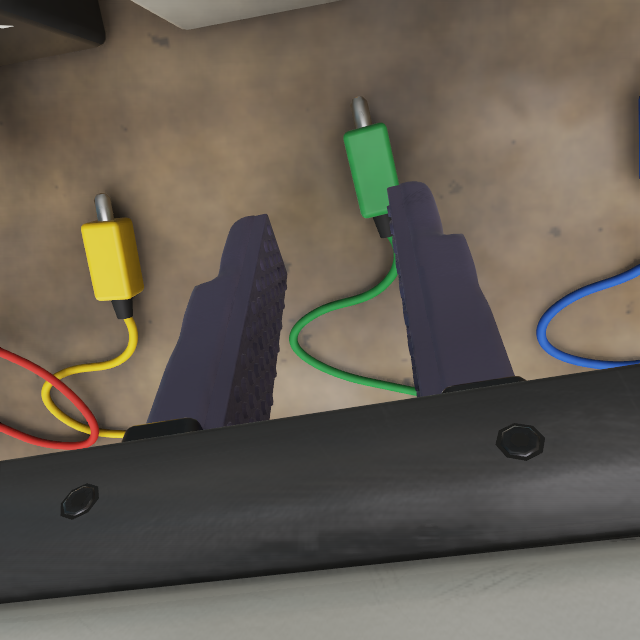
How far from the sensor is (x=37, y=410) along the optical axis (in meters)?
0.236

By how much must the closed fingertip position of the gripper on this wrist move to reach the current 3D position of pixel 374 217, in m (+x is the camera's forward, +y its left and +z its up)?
(0.037, -0.014, 0.011)

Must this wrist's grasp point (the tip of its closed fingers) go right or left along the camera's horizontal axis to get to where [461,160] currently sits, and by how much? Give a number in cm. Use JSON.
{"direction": "right", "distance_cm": 4.3}

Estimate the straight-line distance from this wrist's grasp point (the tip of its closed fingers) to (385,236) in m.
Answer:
0.043

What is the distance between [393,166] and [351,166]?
0.52 inches

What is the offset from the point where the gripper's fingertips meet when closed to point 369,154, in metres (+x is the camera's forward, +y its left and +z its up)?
(0.027, -0.012, 0.029)

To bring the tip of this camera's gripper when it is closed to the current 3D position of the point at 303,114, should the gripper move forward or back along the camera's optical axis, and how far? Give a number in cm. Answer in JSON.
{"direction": "forward", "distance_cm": 3.9}

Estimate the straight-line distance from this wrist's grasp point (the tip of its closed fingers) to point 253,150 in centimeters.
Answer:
6.3

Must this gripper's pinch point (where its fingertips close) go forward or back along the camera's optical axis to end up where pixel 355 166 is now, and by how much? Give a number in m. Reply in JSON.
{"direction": "forward", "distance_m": 0.029}

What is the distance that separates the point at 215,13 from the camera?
16.9cm

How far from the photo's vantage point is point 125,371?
22.6 cm

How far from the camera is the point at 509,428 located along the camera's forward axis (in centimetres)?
6.0

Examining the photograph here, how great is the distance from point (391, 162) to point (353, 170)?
0.012 m

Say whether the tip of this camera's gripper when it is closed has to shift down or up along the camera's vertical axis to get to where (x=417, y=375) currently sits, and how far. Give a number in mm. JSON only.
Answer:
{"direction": "down", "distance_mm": 32}

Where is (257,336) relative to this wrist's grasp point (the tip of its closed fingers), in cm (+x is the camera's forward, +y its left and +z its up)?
(-3.3, 1.7, -2.7)

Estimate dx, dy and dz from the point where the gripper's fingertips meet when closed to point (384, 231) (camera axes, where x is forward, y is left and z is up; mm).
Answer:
(38, -18, 6)

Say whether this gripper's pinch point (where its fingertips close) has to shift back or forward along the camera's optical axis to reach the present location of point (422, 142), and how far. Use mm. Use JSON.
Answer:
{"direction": "forward", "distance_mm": 37}

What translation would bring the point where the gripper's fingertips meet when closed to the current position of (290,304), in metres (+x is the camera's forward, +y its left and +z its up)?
(0.059, 0.015, -0.018)

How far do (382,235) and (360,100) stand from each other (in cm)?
4.3

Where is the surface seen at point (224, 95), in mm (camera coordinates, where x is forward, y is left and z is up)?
(191, 32, 76)
